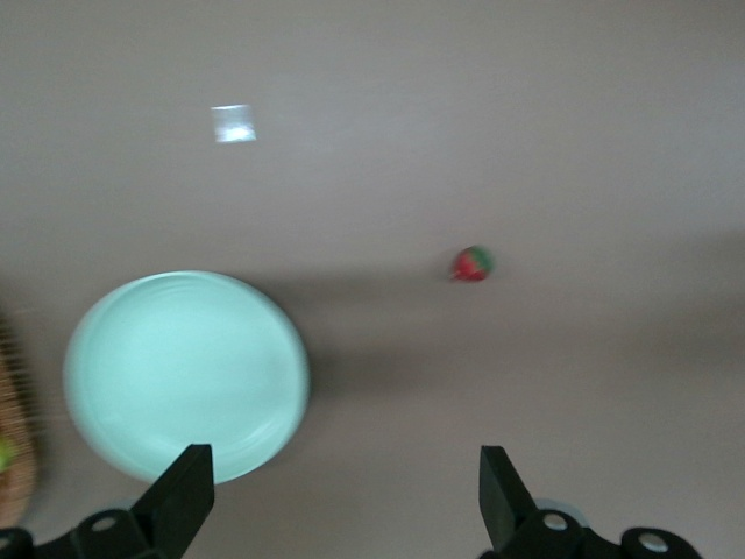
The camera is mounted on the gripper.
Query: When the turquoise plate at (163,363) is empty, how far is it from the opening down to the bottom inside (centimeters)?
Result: 2.0 cm
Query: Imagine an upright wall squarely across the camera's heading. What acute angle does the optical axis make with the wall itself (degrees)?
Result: 11°
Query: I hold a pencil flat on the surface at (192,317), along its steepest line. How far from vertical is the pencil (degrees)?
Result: 88°
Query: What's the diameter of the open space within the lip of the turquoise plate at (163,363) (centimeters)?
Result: 19.0 cm
